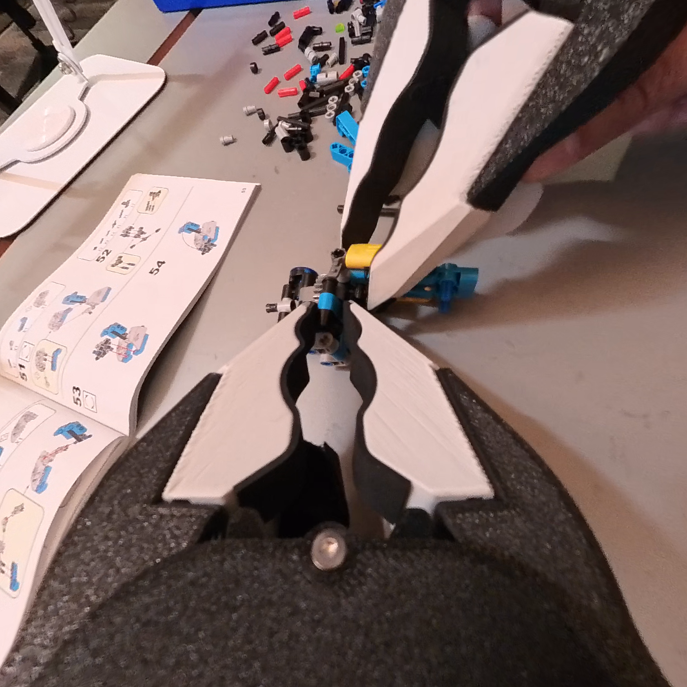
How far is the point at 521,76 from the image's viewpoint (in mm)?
80

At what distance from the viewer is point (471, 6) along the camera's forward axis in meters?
0.110

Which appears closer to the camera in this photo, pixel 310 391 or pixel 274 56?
pixel 310 391

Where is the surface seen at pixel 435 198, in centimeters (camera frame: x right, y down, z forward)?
(2.9, -4.6, 10.3)

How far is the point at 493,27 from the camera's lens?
0.368 feet

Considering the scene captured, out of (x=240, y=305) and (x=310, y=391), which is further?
(x=240, y=305)

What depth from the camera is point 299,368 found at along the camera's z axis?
102 mm

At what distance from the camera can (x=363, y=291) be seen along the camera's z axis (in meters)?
0.155

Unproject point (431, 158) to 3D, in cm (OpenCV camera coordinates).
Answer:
(2.7, -5.8, 10.3)

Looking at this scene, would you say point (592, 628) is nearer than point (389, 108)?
Yes

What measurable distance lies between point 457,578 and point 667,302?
0.168 meters

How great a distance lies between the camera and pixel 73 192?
0.282 metres

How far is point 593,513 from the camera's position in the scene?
0.421 ft

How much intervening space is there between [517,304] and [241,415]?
0.466 feet

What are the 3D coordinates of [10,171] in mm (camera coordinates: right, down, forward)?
(-332, -172, 312)

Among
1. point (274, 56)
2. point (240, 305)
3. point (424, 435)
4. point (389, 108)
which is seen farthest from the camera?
point (274, 56)

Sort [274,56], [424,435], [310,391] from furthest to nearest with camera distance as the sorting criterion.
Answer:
[274,56] → [310,391] → [424,435]

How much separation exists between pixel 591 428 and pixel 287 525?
0.442 feet

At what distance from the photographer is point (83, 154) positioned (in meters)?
0.294

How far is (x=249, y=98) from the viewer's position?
27.3 cm

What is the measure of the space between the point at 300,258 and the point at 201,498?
0.161 meters

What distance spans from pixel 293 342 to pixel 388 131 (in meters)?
0.089

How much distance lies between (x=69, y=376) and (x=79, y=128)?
0.273m
